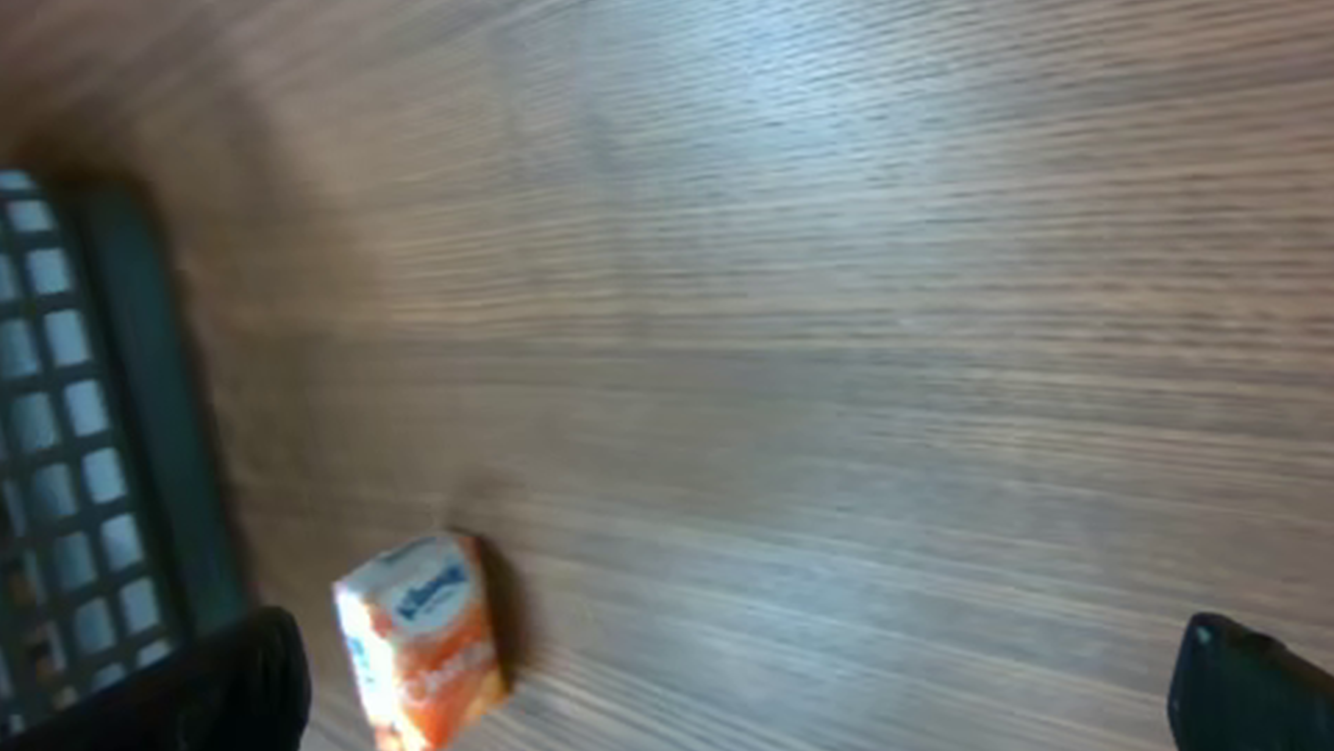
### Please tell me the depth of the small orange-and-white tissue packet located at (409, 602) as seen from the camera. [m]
0.33 meters or so.

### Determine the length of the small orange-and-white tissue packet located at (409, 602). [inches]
Around 3 inches long.

